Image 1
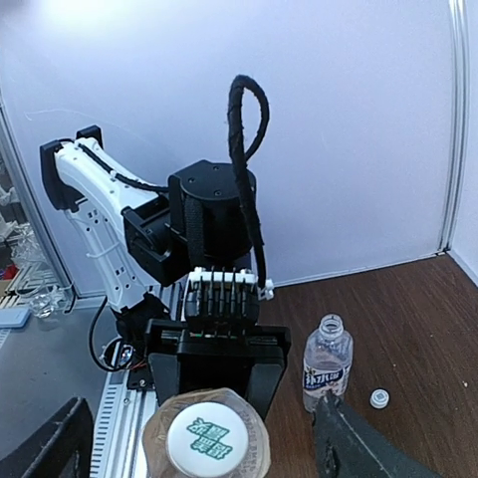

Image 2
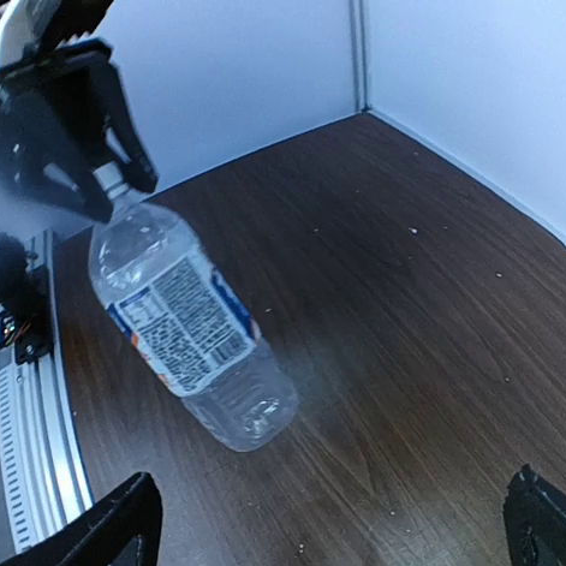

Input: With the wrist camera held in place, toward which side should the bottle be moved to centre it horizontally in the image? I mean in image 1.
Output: left
